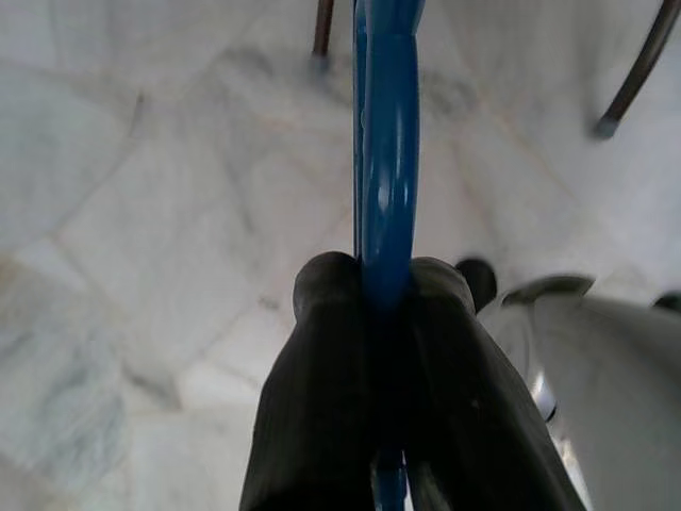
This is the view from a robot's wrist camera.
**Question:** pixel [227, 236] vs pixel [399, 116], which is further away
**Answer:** Pixel [227, 236]

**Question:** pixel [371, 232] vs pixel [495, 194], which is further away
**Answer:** Pixel [495, 194]

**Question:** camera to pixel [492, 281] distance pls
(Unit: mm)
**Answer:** 604 mm

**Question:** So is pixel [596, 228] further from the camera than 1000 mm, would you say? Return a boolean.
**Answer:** False

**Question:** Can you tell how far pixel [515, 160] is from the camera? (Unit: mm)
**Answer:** 591 mm

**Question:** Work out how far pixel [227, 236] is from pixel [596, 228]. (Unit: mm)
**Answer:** 523 mm

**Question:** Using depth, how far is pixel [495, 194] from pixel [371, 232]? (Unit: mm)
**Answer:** 569 mm

